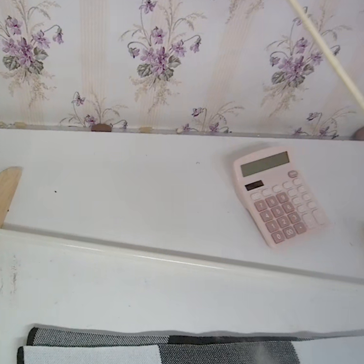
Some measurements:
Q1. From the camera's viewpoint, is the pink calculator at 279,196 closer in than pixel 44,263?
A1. no

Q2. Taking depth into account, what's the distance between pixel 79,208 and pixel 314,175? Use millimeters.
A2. The Euclidean distance from pixel 79,208 to pixel 314,175 measures 418 millimetres.

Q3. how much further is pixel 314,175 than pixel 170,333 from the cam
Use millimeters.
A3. In this image, pixel 314,175 is behind pixel 170,333 by roughly 222 millimetres.

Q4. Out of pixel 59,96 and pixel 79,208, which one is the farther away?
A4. In this photo, of pixel 59,96 and pixel 79,208, the more distant one is pixel 59,96.

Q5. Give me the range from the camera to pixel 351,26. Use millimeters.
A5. The camera is separated from pixel 351,26 by 571 millimetres.

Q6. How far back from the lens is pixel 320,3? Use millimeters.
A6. Seen from the camera, pixel 320,3 lies at a depth of 533 millimetres.

